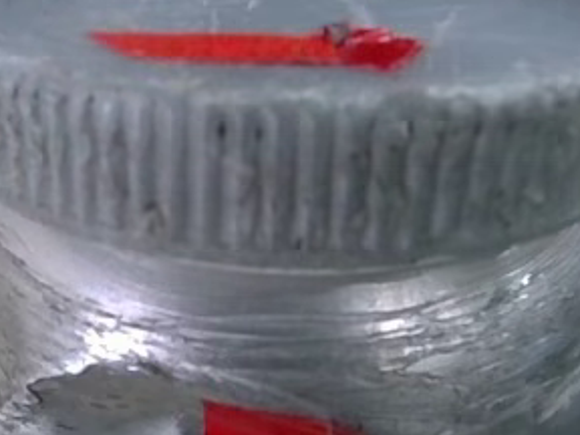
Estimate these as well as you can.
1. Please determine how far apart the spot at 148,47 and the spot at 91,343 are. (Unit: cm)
2.1
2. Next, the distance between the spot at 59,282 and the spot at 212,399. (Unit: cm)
1.3
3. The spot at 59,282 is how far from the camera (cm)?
5.4
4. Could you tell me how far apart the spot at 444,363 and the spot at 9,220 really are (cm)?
3.2
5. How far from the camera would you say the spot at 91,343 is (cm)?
5.3
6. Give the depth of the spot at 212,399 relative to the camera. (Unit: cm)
5.3
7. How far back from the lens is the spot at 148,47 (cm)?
5.4
